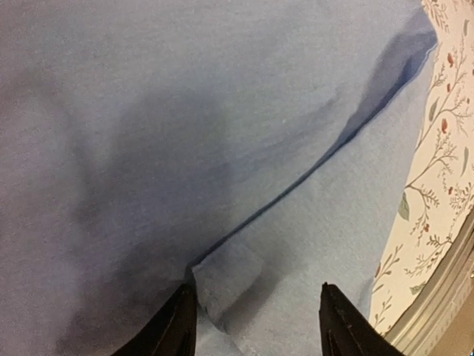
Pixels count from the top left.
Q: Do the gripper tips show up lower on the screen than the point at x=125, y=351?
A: No
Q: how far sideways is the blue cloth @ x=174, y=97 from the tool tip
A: Left: 2.9 centimetres
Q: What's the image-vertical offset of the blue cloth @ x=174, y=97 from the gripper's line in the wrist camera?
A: Up: 6.6 centimetres
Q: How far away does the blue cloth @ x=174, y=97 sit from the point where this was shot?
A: 9.2 centimetres
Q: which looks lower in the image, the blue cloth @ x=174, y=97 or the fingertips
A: The fingertips
